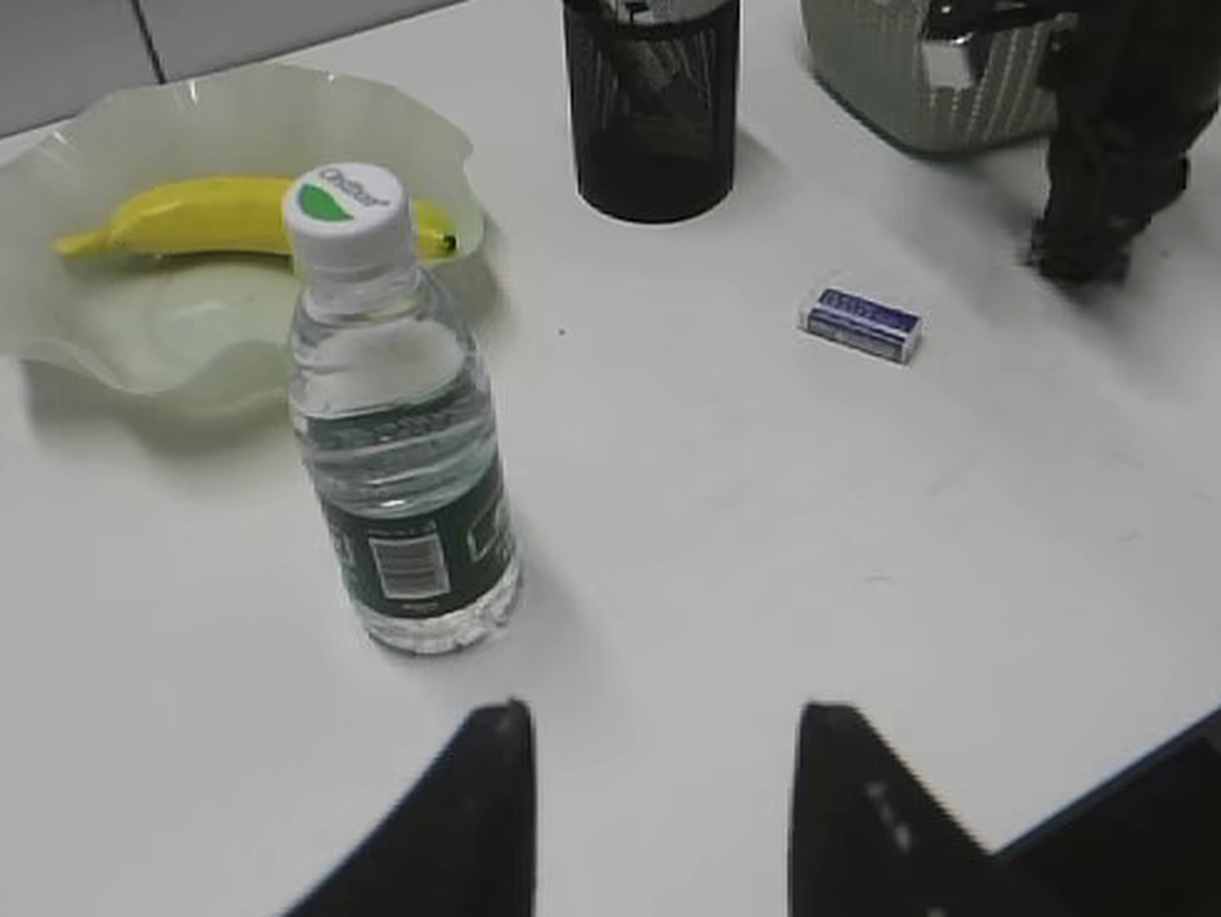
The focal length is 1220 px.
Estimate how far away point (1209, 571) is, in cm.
43.3
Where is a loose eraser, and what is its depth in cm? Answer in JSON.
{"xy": [863, 320], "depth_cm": 50.9}
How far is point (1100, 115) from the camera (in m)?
0.457
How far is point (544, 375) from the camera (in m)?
0.510
